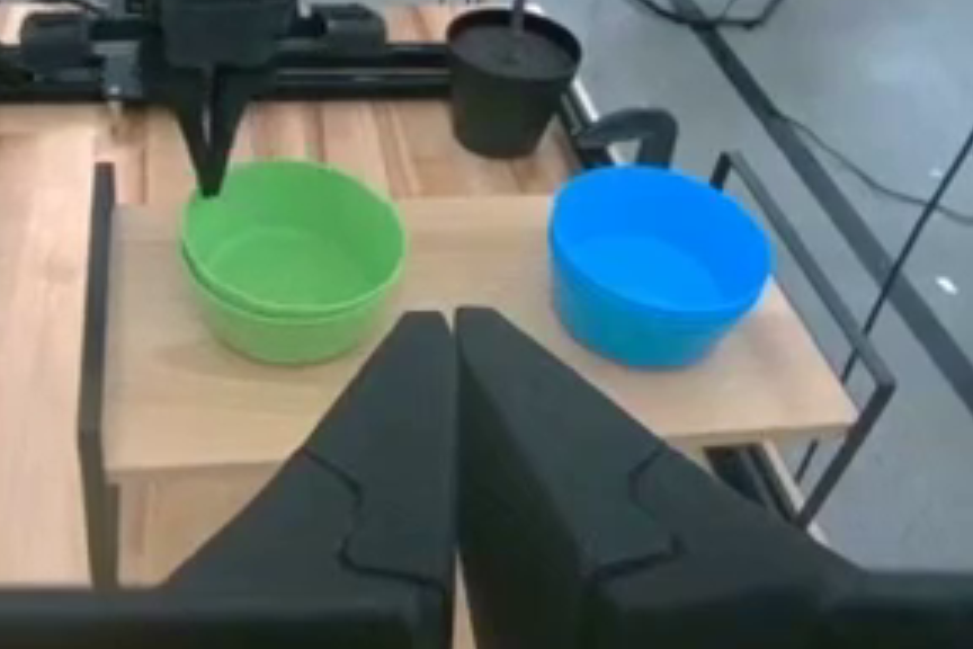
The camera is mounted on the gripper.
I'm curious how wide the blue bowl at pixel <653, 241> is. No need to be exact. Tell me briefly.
Maybe 0.12 m.
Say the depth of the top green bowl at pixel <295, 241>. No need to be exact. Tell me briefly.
Roughly 0.63 m.
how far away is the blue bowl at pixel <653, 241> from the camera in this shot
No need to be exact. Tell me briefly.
Depth: 0.63 m.
